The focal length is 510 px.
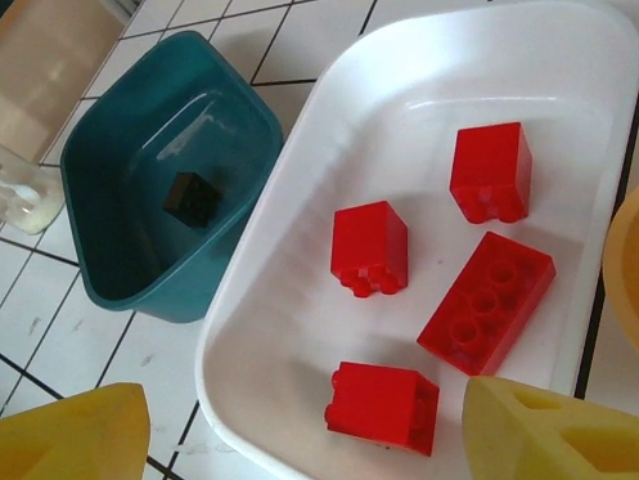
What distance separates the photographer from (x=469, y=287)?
0.791 feet

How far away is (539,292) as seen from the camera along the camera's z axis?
234 millimetres

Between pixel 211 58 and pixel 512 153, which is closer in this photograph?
pixel 512 153

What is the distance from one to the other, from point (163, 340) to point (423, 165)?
214mm

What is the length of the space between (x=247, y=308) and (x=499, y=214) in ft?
0.46

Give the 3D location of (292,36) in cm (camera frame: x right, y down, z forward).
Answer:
(-2.5, -18.4, 45.3)

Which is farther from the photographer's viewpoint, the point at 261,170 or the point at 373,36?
the point at 261,170

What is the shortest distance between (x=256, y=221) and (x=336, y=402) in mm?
99

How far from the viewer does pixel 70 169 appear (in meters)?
0.42

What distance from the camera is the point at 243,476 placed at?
0.28 metres

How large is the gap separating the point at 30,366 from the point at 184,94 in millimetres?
274

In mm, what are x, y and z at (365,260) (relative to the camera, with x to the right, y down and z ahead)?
(24, 10, 265)

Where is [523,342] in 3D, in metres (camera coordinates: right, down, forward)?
(0.093, 0.047, 0.238)

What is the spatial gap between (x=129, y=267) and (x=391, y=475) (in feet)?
0.78

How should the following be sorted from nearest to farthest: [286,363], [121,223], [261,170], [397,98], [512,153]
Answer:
[512,153]
[286,363]
[397,98]
[261,170]
[121,223]

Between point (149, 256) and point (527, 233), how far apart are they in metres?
0.28

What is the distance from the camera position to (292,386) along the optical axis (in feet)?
0.93

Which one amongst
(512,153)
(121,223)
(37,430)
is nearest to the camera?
(37,430)

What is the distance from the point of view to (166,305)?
30.5cm

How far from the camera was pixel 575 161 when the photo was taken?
0.868 feet

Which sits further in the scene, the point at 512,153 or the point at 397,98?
the point at 397,98

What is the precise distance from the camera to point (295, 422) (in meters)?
0.27

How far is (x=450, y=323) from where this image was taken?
0.24 metres
